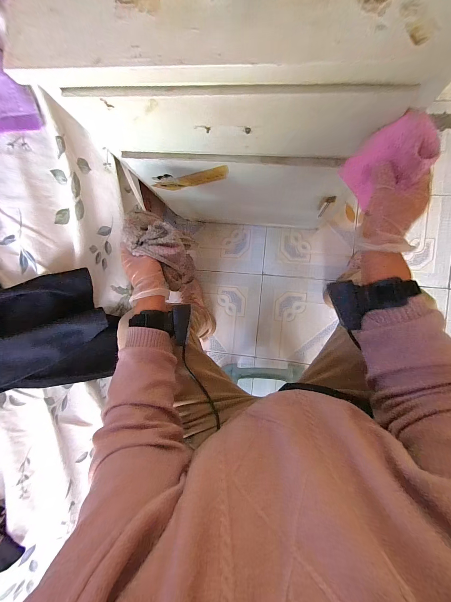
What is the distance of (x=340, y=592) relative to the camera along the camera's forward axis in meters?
0.138

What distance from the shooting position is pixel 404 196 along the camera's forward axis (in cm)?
29.1

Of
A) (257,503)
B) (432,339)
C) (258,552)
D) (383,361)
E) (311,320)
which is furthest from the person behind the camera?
(311,320)

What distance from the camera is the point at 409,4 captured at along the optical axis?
22.1cm

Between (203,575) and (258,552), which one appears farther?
(258,552)

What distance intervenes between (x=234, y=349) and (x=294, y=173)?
0.651 metres

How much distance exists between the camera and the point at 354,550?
149 millimetres

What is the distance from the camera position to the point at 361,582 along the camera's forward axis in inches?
5.41

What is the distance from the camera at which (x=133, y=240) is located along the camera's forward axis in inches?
15.91

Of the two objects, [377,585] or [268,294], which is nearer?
[377,585]

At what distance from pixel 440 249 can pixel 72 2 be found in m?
1.074

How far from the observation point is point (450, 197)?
0.833 meters

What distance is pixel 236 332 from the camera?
3.031 feet

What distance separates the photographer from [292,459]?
0.216m

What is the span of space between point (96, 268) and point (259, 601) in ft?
1.746

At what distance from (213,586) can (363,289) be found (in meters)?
0.323

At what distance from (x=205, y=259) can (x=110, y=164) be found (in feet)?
1.587

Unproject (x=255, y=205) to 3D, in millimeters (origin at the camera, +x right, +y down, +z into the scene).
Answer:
(109, -347, 879)

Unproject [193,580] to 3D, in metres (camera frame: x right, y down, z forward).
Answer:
(-0.020, 0.174, 0.151)

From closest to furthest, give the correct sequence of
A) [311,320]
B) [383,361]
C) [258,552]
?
[258,552] < [383,361] < [311,320]

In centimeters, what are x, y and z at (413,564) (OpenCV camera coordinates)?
(11.1, 15.4, 14.2)

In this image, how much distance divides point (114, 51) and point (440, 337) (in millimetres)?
480

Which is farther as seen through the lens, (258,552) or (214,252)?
(214,252)
